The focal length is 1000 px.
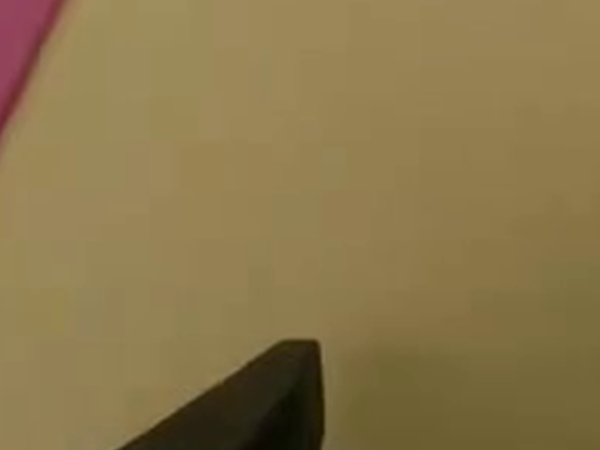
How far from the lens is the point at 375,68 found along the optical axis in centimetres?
11.6

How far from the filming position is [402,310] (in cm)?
11.2

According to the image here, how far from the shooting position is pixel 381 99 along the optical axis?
0.116 metres

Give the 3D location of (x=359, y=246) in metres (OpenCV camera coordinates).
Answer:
(0.007, 0.002, 0.115)

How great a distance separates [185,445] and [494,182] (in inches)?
1.90

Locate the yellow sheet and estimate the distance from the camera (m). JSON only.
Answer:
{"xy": [451, 142], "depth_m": 0.111}

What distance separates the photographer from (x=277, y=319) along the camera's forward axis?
0.119 m

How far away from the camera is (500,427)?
106 millimetres

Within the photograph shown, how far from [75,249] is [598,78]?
7.0cm

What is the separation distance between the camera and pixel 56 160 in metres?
0.135

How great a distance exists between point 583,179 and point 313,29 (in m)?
0.038

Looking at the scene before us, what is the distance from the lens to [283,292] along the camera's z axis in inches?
4.67

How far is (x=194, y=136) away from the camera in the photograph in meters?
0.126

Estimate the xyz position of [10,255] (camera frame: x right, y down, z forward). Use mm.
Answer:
(-38, 4, 137)

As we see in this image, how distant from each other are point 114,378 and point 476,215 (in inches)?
1.99
